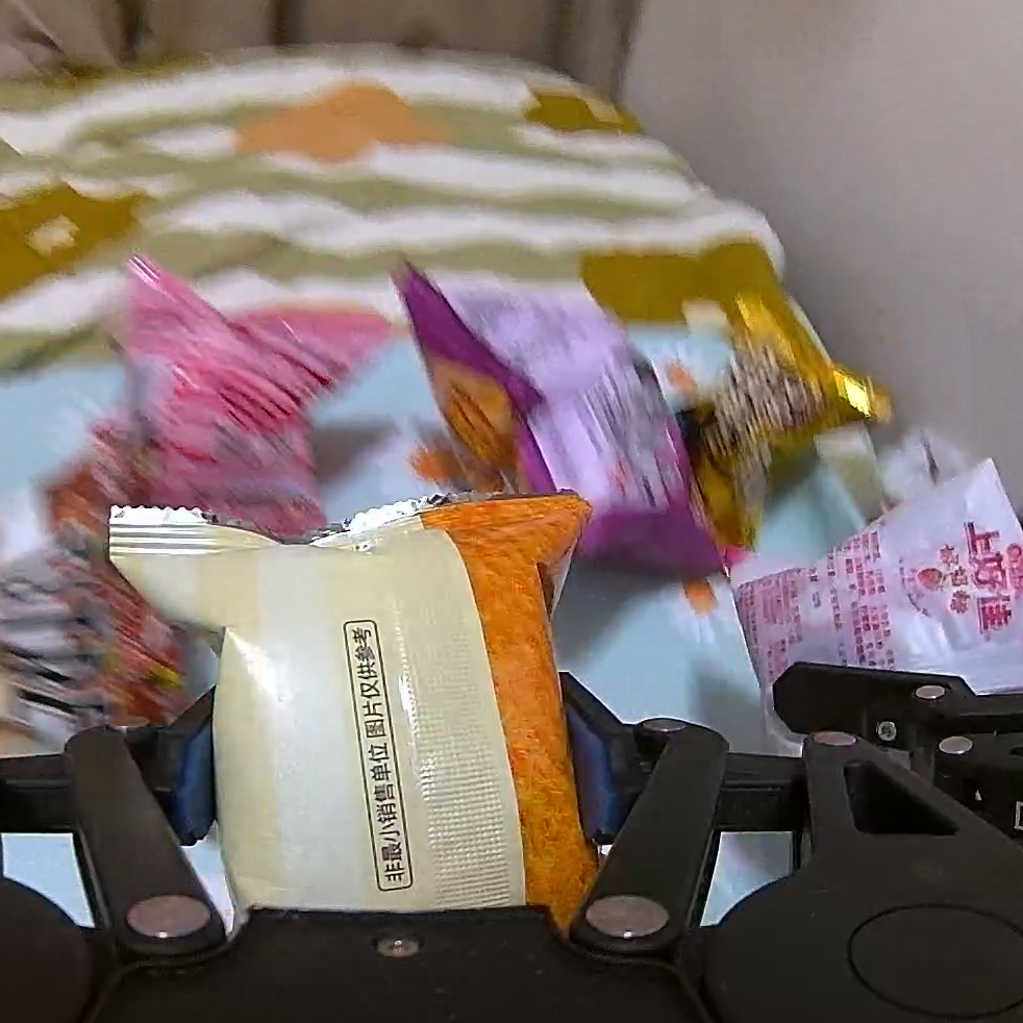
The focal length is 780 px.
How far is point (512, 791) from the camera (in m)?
0.109
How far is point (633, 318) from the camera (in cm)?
70.5
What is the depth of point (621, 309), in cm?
71.2
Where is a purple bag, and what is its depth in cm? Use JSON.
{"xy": [541, 382], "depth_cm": 25.0}
